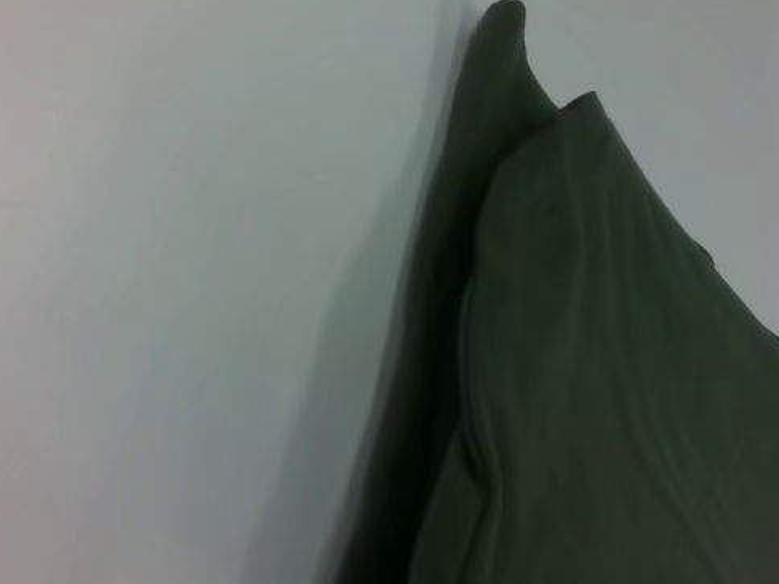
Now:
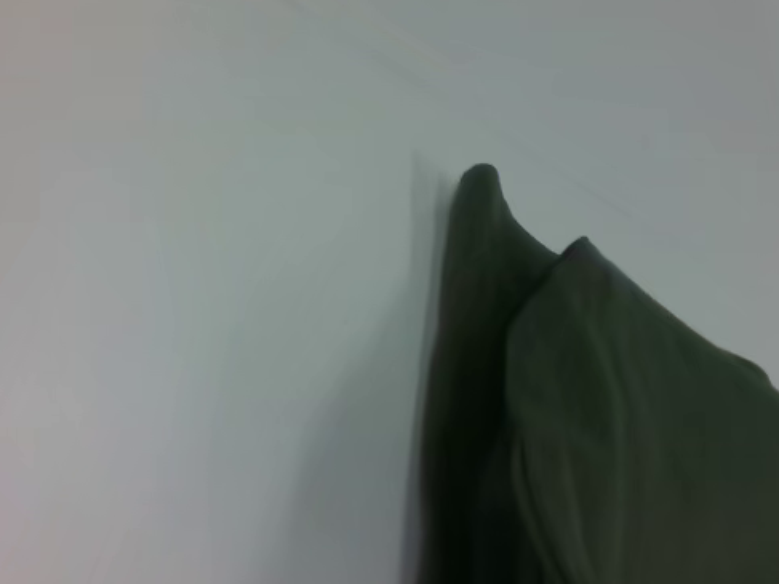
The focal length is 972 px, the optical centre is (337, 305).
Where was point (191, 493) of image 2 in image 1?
[75, 189]
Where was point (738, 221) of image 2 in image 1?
[684, 83]
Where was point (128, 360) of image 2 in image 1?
[29, 34]
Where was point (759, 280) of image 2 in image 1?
[688, 145]
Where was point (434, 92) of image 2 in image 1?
out of view
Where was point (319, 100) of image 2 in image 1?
out of view
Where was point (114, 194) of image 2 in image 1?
out of view
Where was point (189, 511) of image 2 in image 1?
[70, 206]
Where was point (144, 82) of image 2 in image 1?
out of view
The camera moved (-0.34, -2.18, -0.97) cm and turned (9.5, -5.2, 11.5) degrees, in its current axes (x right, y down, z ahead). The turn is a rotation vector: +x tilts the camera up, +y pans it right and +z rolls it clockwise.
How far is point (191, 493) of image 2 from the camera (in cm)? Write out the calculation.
Match in image 1: (75, 189)
Lens distortion: small
Corrected for the turn = (75, 189) rotated by (-9.5, 5.2, -11.5) degrees = (166, 395)
Disparity in y = 395 − 493 = -98 px
Pixels from centre = 395 − 305 = 90 px
Depth = (focal length × move down − pixels from centre × move ahead) ÷ disparity = (972 × (-2.18) − 90 × (-0.97)) ÷ (-98) = (-2118.96 − (-87.3)) ÷ (-98) = -2031.66 ÷ (-98) = 20.7 cm
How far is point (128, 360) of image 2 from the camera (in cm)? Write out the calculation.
Match in image 1: (29, 34)
Lens distortion: small
Corrected for the turn = (29, 34) rotated by (-9.5, 5.2, -11.5) degrees = (101, 259)
Disparity in y = 259 − 360 = -101 px
Pixels from centre = 259 − 305 = -46 px
Depth = (focal length × move down − pixels from centre × move ahead) ÷ disparity = (972 × (-2.18) − (-46) × (-0.97)) ÷ (-101) = (-2118.96 − 44.62) ÷ (-101) = -2163.58 ÷ (-101) = 21.4 cm
